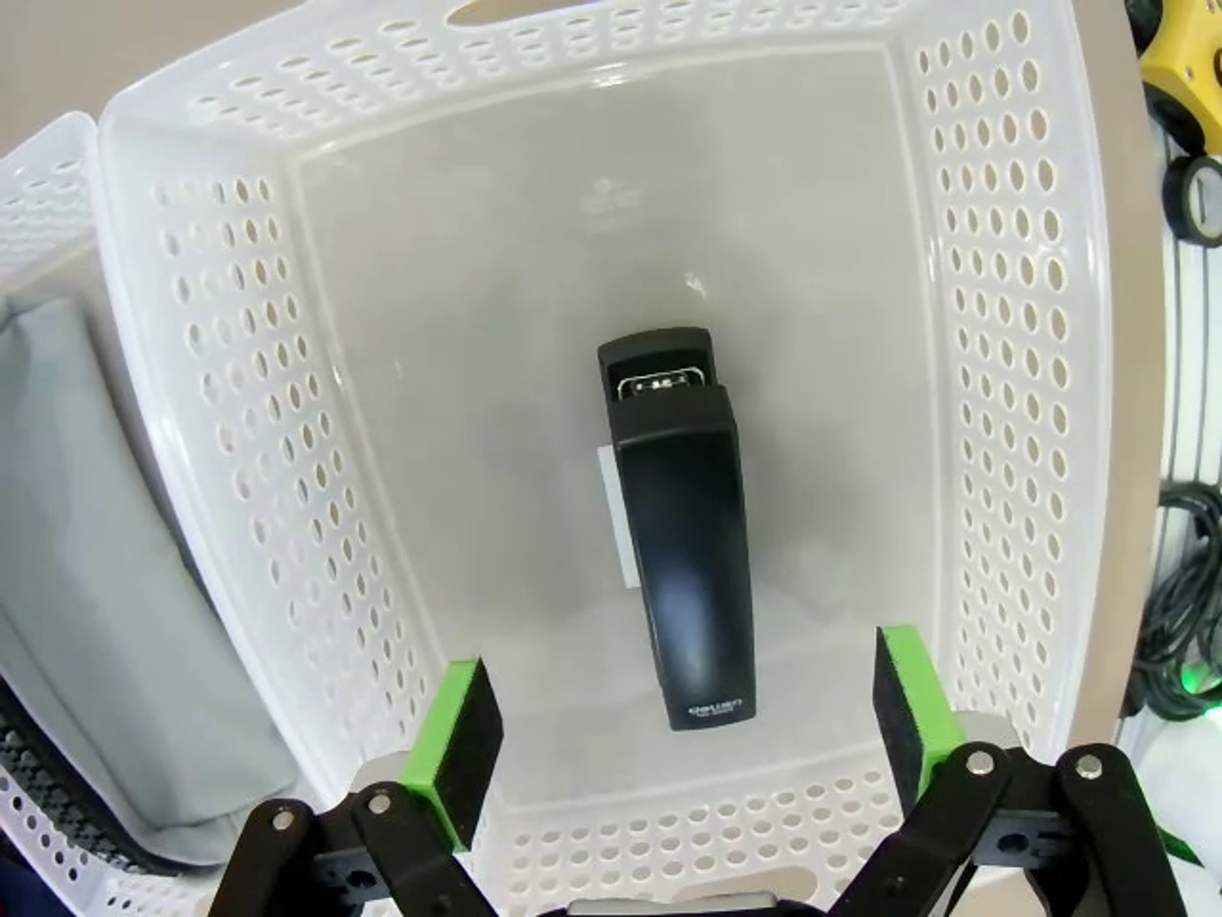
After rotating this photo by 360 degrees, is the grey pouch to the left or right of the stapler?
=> left
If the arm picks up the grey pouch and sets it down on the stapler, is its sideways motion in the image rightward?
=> yes
